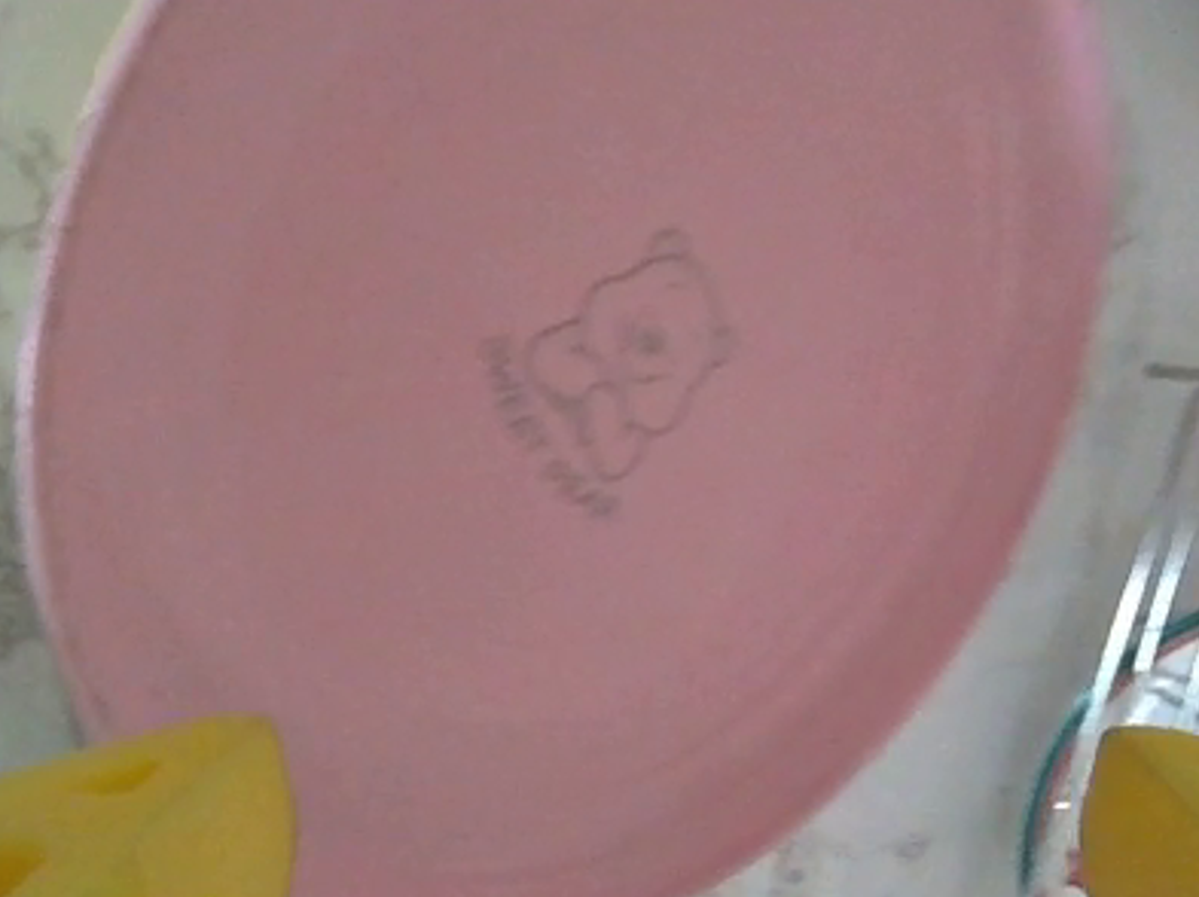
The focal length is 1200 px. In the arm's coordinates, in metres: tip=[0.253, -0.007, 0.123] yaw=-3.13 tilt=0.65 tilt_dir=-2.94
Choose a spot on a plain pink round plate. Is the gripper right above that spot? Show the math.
Plain pink round plate: pixel (562, 297)
Where the gripper would land: (290, 416)
Offset right in the image: about 0.046 m
Offset up in the image: about 0.007 m
Image right, in the arm's axes = (cos(yaw), sin(yaw)) = (cos(-3.13), sin(-3.13)) = (-1.000, -0.012)
Image up, in the arm's axes = (-sin(yaw), cos(yaw)) = (0.012, -1.000)
Move = offset right * image right + offset up * image up = 0.046 * (-1.000, -0.012) + 0.007 * (0.012, -1.000) = (-0.046, -0.008) m
Target = tip + move = (0.253, -0.007) + (-0.046, -0.008) = (0.207, -0.015) m
Distance to move = sqrt((-0.046)^2 + (-0.008)^2) = 0.047 m
Lined up (within 0.02 m)? 0.047 >= 0.02, so no
